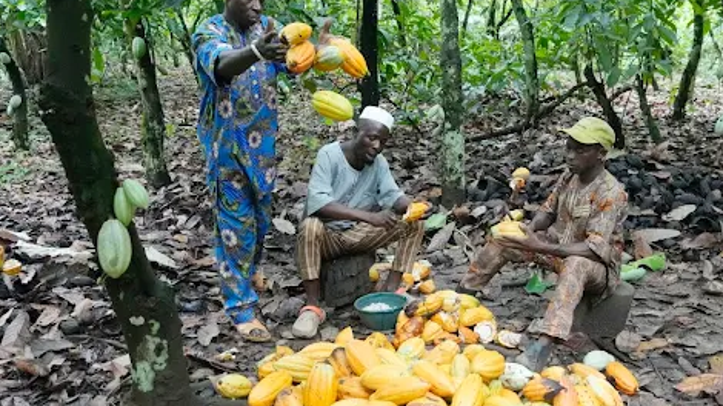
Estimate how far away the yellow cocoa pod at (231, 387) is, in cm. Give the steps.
Edges: (214, 386), (252, 386)
Real size ≈ 15.0 cm
Size in pixels = 252 − 214 = 38 px
Focal length ≈ 680 px
Depth = focal length × real size / size in pixels = 680 × 15.0 / 38 = 268.4 cm
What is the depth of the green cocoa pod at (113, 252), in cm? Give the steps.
Edges: (109, 218), (119, 277)
Real size ≈ 16.6 cm
Size in pixels = √((119 − 109)² + (277 − 218)²) = 60 px
Depth = focal length × real size / size in pixels = 680 × 16.6 / 60 = 188.1 cm
